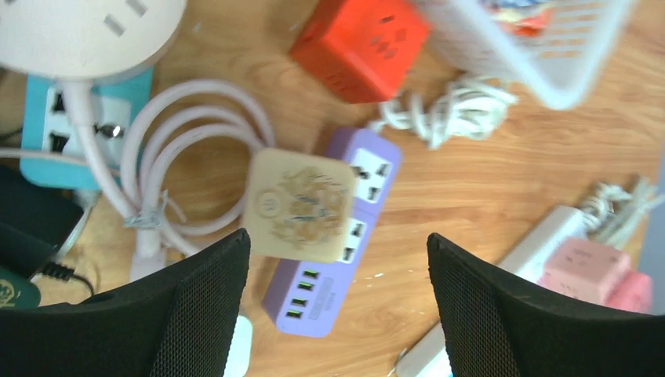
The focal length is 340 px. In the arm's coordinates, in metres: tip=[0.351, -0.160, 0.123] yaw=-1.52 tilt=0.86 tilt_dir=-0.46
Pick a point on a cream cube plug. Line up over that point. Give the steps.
Cream cube plug: pixel (301, 184)
Where the gripper would land: (307, 219)
Error right in the image ≈ -0.002 m
Error up in the image ≈ 0.018 m
Image right, in the arm's axes = (cos(yaw), sin(yaw)) = (cos(-1.52), sin(-1.52)) = (0.051, -0.999)
Image up, in the arm's axes = (-sin(yaw), cos(yaw)) = (0.999, 0.051)
Move = error right * image right + error up * image up = -0.002 * (0.051, -0.999) + 0.018 * (0.999, 0.051) = (0.018, 0.003) m
Goal = tip + move = (0.351, -0.160) + (0.018, 0.003) = (0.369, -0.157) m
Distance to move = sqrt(0.018^2 + 0.003^2) = 0.018 m
Already lined up (within 0.02 m)? 0.018 < 0.02, so yes
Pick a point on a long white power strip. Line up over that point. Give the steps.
Long white power strip: pixel (423, 363)
Where the gripper would land: (307, 219)
Error right in the image ≈ 0.152 m
Error up in the image ≈ -0.174 m
Image right, in the arm's axes = (cos(yaw), sin(yaw)) = (cos(-1.52), sin(-1.52)) = (0.051, -0.999)
Image up, in the arm's axes = (-sin(yaw), cos(yaw)) = (0.999, 0.051)
Move = error right * image right + error up * image up = 0.152 * (0.051, -0.999) + (-0.174) * (0.999, 0.051) = (-0.166, -0.161) m
Goal = tip + move = (0.351, -0.160) + (-0.166, -0.161) = (0.185, -0.321) m
Distance to move = sqrt((-0.166)^2 + (-0.161)^2) = 0.231 m
Already lined up (within 0.02 m)? 0.231 >= 0.02, so no
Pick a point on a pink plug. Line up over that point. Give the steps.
Pink plug: pixel (587, 267)
Where the gripper would land: (307, 219)
Error right in the image ≈ 0.340 m
Error up in the image ≈ -0.092 m
Image right, in the arm's axes = (cos(yaw), sin(yaw)) = (cos(-1.52), sin(-1.52)) = (0.051, -0.999)
Image up, in the arm's axes = (-sin(yaw), cos(yaw)) = (0.999, 0.051)
Move = error right * image right + error up * image up = 0.340 * (0.051, -0.999) + (-0.092) * (0.999, 0.051) = (-0.075, -0.344) m
Goal = tip + move = (0.351, -0.160) + (-0.075, -0.344) = (0.276, -0.504) m
Distance to move = sqrt((-0.075)^2 + (-0.344)^2) = 0.352 m
Already lined up (within 0.02 m)? 0.352 >= 0.02, so no
